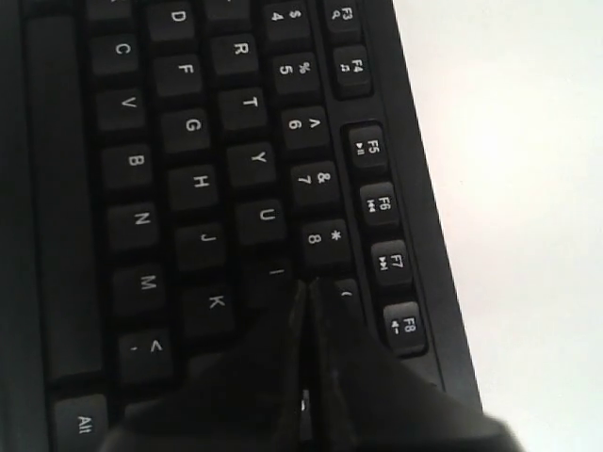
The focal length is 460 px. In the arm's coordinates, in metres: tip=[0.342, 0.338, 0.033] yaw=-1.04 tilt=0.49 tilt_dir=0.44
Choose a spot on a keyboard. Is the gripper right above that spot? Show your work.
Keyboard: pixel (189, 141)
Spot straight below the gripper: (301, 327)
Gap right in the image ≈ -0.036 m
Gap up in the image ≈ 0.057 m
Image right, in the arm's axes = (cos(yaw), sin(yaw)) = (cos(-1.04), sin(-1.04)) = (0.506, -0.862)
Image up, in the arm's axes = (-sin(yaw), cos(yaw)) = (0.862, 0.506)
Move = gap right * image right + gap up * image up = -0.036 * (0.506, -0.862) + 0.057 * (0.862, 0.506) = (0.031, 0.060) m
Target = tip + move = (0.342, 0.338) + (0.031, 0.060) = (0.373, 0.398) m
Length of the move = sqrt(0.031^2 + 0.060^2) = 0.068 m
Lined up (within 0.02 m)? 0.068 >= 0.02, so no
